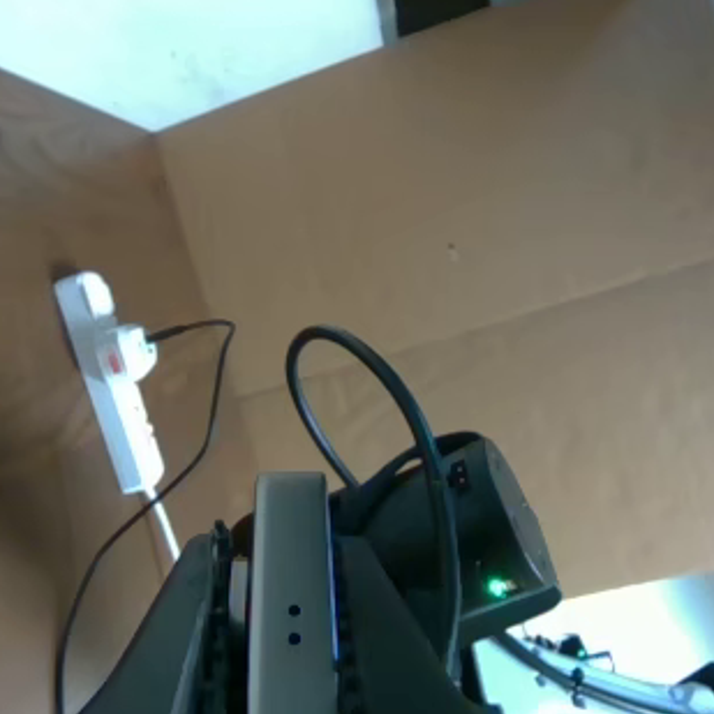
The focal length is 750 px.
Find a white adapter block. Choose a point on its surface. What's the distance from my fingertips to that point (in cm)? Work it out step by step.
Where the fingertips would meet: pixel (296, 578), depth ≈ 9.5 cm
White adapter block: pixel (116, 350), depth ≈ 67.7 cm
Ahead = object depth - fingertip depth = 67.7 - 9.5 = 58.2 cm
Right of the fingertips ≈ -16.8 cm
Down from the fingertips ≈ -0.1 cm
Straight-line distance = sqrt(ahead^2 + right^2 + down^2) = sqrt(58.2^2 + (-16.8)^2 + (-0.1)^2) = 60.6 cm
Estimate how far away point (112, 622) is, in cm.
61.3
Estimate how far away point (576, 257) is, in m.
1.02
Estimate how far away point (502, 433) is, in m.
1.05
